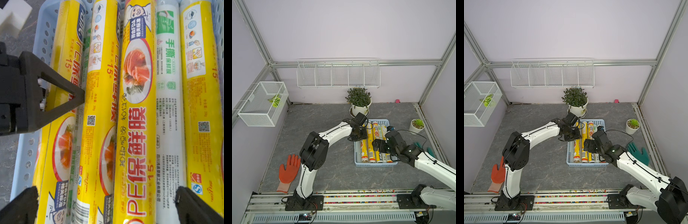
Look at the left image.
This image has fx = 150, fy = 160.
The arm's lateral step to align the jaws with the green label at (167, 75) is 7 cm to the right.
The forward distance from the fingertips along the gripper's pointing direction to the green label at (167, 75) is 12 cm.
